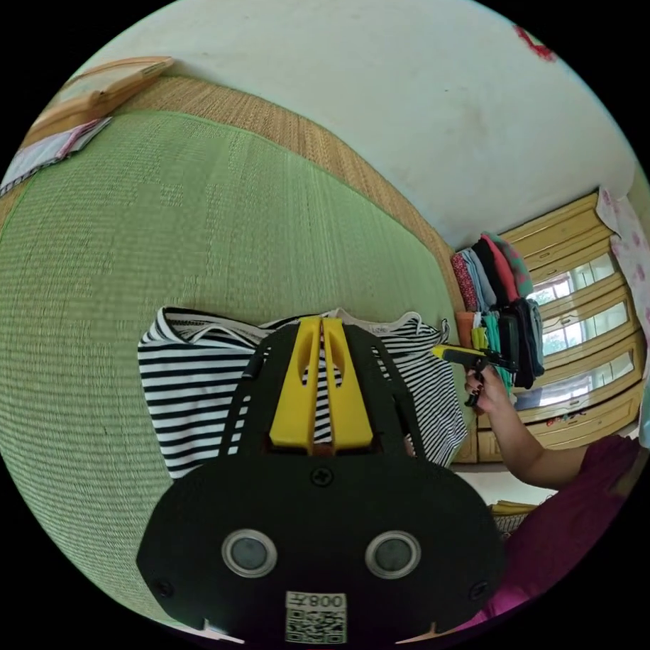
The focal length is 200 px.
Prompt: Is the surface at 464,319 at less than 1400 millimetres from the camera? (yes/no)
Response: yes

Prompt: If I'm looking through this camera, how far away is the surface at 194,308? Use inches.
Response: 8.4 inches from the camera.

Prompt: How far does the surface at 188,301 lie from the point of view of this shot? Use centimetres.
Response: Close to 21.1 centimetres.

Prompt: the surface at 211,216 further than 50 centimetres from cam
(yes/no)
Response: no

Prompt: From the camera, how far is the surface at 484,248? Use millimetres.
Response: Somewhere near 1240 millimetres.

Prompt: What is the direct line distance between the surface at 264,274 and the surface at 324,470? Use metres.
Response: Just about 0.288 metres.

